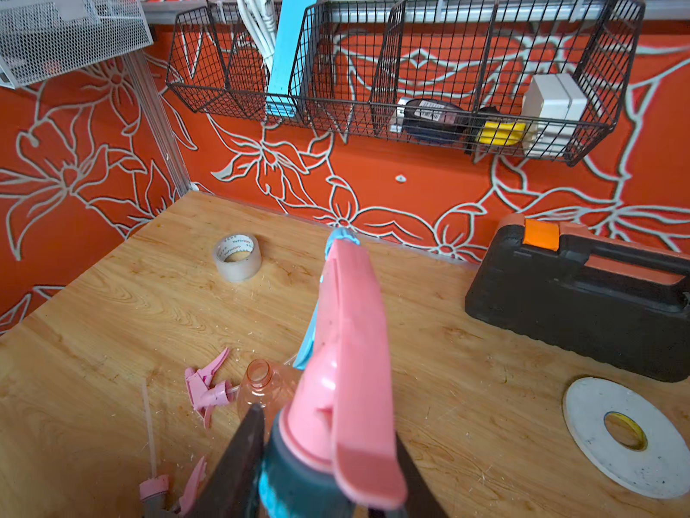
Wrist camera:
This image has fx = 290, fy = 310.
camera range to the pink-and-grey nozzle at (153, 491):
32.0 centimeters
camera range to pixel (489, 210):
55.7 centimeters
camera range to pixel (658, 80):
38.1 centimeters
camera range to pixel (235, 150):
68.8 centimeters
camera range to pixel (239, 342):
48.1 centimeters
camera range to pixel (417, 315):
52.7 centimeters
